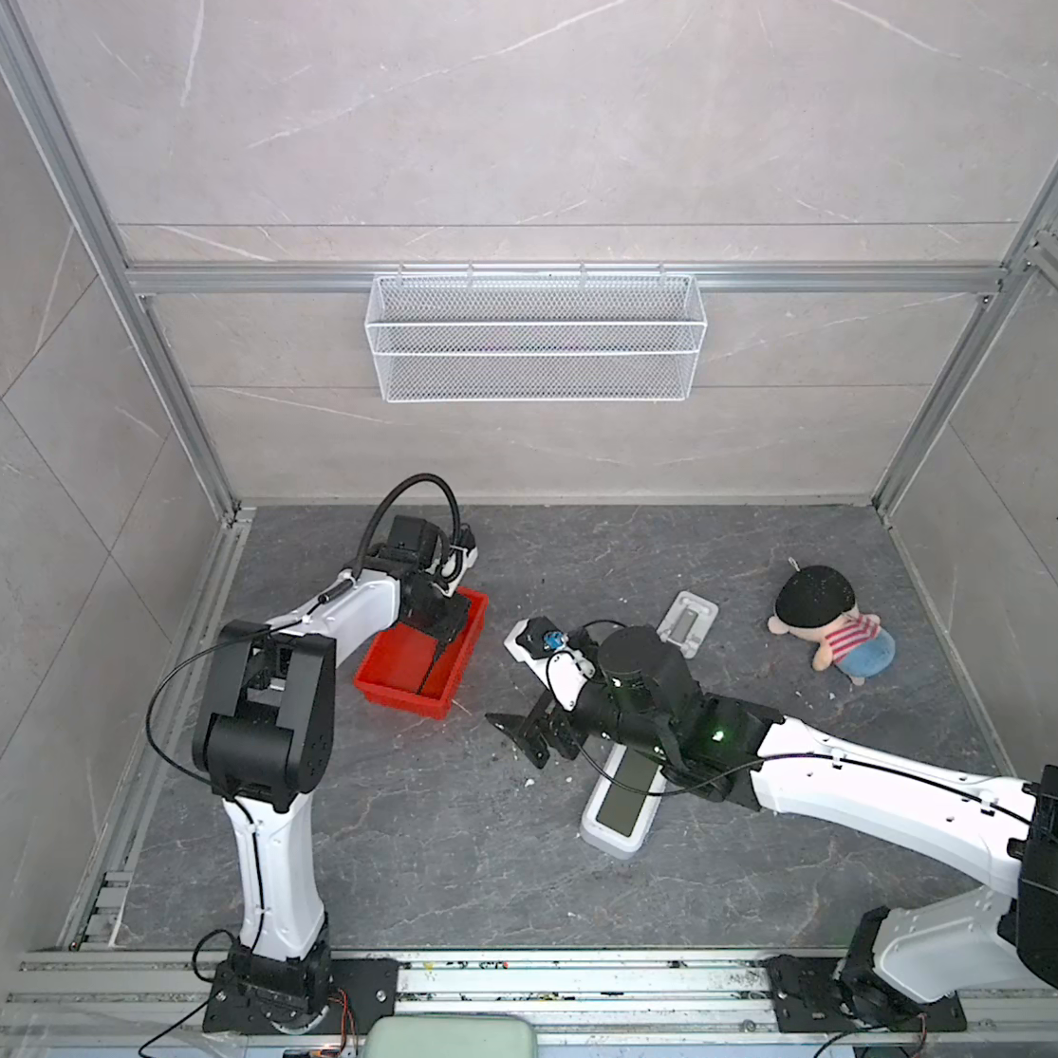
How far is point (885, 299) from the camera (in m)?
0.987
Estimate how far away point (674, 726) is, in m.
0.587
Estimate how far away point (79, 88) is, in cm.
78.0
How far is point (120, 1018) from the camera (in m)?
0.742
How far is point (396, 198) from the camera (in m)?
0.874
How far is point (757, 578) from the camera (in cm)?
113.5
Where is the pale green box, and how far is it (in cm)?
(401, 1052), 69.6 cm
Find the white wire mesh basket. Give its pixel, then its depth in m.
(423, 349), 0.959 m
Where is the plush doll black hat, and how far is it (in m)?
(814, 593), 1.000 m
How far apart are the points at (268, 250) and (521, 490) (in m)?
0.552
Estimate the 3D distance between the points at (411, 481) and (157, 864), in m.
0.564
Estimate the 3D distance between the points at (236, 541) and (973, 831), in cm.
112.2
